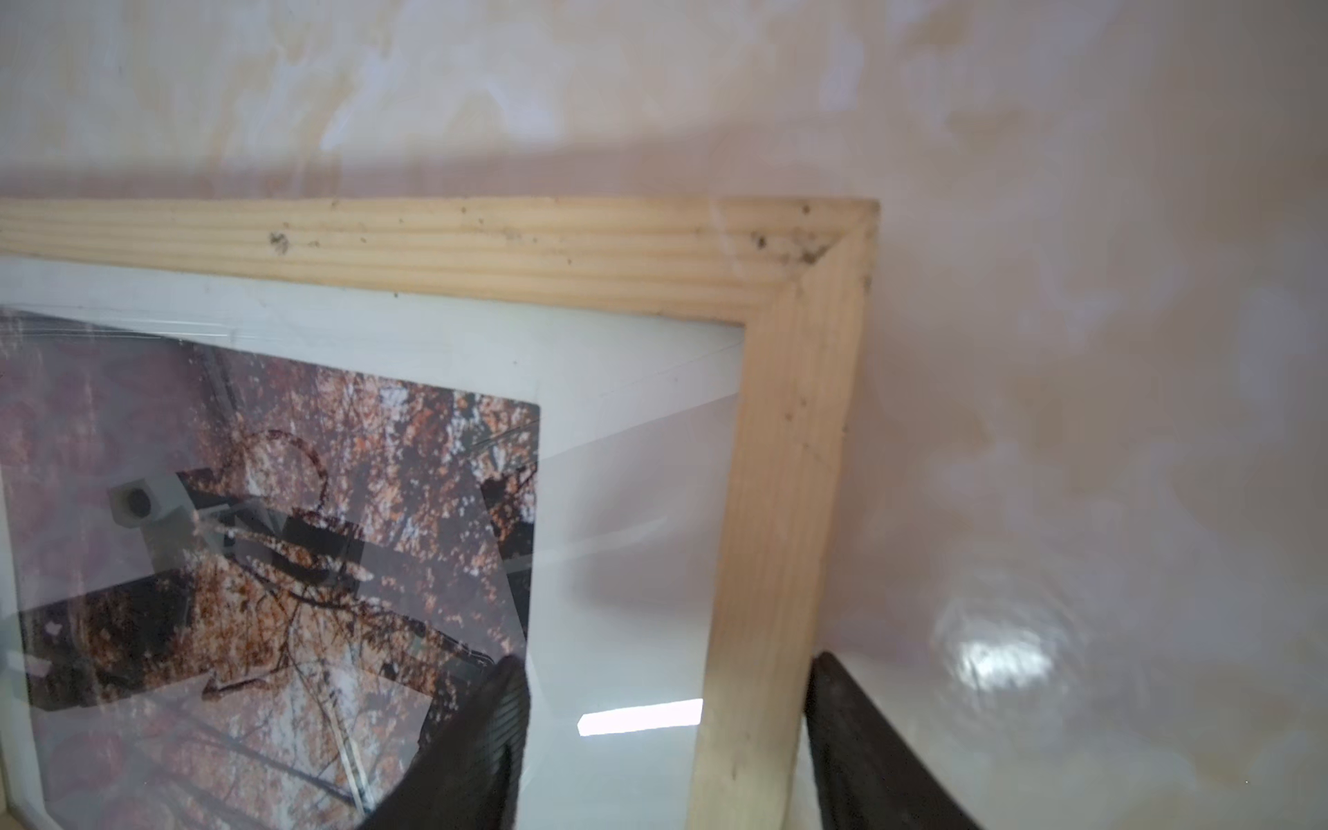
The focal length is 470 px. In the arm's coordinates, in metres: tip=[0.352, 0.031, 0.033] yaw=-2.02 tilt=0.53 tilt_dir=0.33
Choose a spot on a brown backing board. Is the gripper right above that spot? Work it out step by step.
Brown backing board: pixel (394, 240)
Going straight down, the gripper lands at: (686, 630)
Gap right in the picture ≈ -0.065 m
Gap up in the picture ≈ 0.087 m
Picture right, in the arm's axes = (cos(yaw), sin(yaw)) = (cos(-2.02), sin(-2.02)) = (-0.434, -0.901)
Picture up, in the arm's axes = (-sin(yaw), cos(yaw)) = (0.901, -0.434)
Move = gap right × picture right + gap up × picture up = -0.065 × (-0.434, -0.901) + 0.087 × (0.901, -0.434) = (0.107, 0.021) m
New position = tip + move = (0.352, 0.031) + (0.107, 0.021) = (0.459, 0.052) m
Distance to move = √(0.107² + 0.021²) = 0.109 m
Lined up (within 0.02 m)? 0.109 ≥ 0.02, so no
